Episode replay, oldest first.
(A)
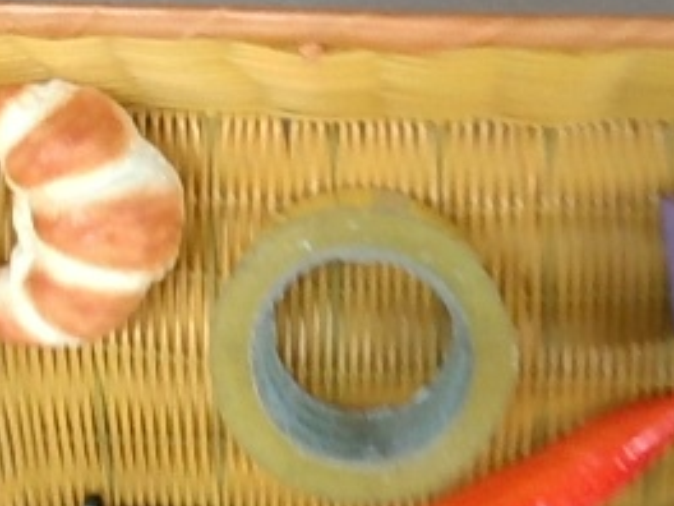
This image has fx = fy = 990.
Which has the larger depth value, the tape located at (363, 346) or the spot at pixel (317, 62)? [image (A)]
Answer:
tape located at (363, 346)
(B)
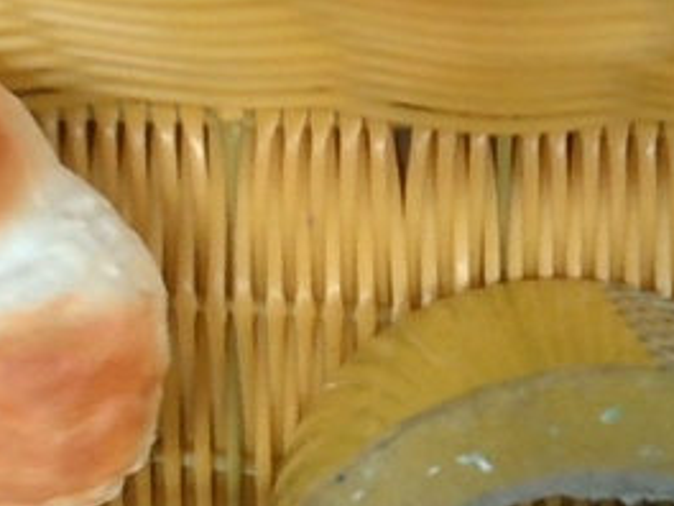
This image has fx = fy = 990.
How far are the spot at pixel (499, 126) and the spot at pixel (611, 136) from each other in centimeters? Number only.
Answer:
2
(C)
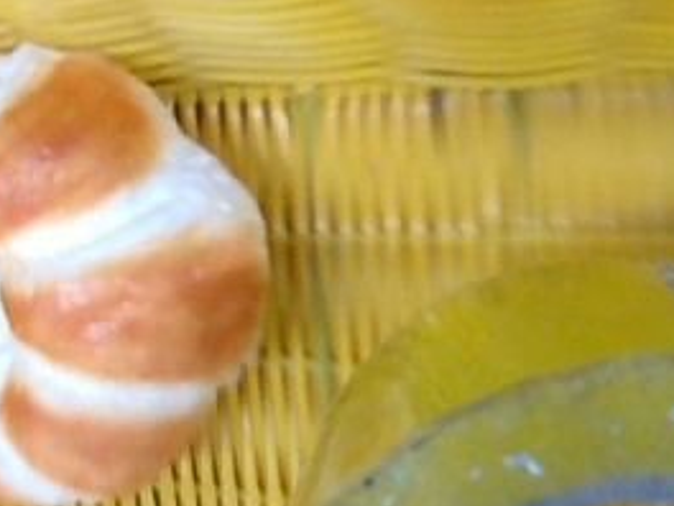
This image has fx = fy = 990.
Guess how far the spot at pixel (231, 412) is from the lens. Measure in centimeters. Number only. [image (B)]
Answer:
18
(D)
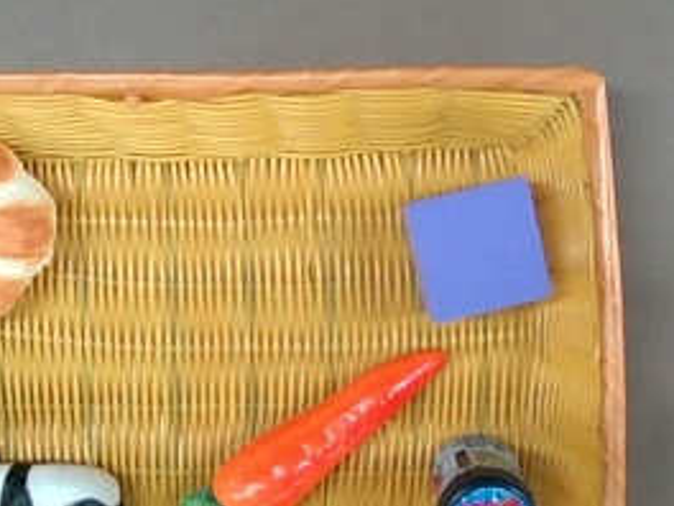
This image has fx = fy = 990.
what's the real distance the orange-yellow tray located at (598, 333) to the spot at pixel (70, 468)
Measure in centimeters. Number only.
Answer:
29
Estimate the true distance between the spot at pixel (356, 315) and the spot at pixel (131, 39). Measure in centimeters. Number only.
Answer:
19
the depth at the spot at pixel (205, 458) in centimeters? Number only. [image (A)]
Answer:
42
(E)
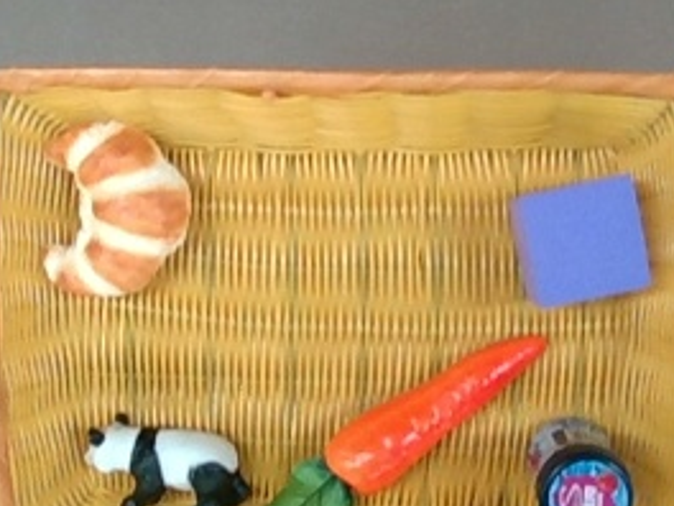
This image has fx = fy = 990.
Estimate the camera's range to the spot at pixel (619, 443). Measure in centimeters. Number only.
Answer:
57
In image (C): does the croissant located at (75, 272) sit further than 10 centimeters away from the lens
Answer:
yep
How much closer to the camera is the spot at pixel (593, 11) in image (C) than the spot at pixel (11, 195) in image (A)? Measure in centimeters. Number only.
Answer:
21
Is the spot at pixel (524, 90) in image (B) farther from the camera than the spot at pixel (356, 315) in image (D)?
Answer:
nope
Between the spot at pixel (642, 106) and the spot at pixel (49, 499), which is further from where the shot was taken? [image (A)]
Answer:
spot at pixel (49, 499)
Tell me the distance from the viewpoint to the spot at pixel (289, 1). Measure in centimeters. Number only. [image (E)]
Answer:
59
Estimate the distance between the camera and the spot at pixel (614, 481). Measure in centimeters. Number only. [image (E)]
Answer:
49
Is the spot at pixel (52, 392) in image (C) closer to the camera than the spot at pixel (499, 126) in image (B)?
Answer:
nope
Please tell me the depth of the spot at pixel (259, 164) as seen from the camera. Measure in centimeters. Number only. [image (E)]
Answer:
59
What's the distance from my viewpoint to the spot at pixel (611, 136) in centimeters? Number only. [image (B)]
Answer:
17
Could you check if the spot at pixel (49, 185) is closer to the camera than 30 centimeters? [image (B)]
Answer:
yep
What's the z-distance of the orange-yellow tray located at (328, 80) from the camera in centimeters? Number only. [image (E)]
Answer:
53
